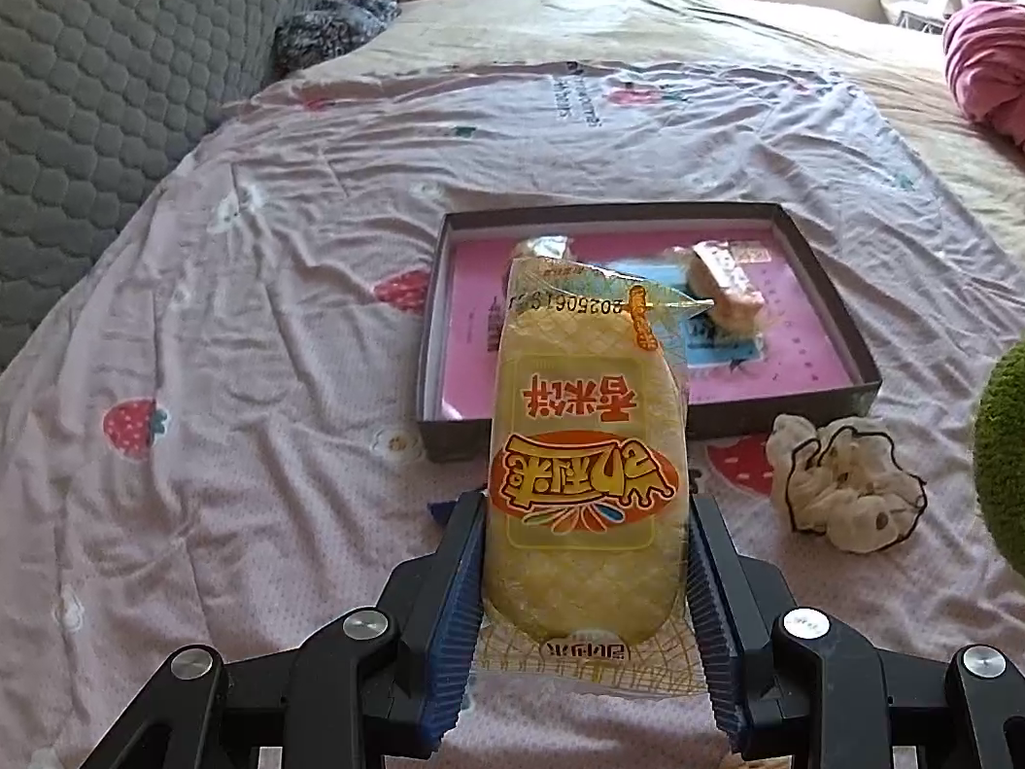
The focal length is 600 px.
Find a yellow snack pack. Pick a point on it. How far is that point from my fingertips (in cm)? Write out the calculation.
Where the fingertips would meet: pixel (589, 511), depth ≈ 13.1 cm
Yellow snack pack: pixel (588, 467), depth ≈ 11.5 cm
Forward = object depth − fingertip depth = 11.5 − 13.1 = -1.6 cm
Right of the fingertips ≈ 0.0 cm
Down from the fingertips ≈ -1.3 cm
Distance = √(forward² + right² + down²) = √((-1.6)² + 0.0² + (-1.3)²) = 2.1 cm
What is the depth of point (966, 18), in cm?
78.3
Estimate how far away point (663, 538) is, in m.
0.11
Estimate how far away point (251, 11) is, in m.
0.91
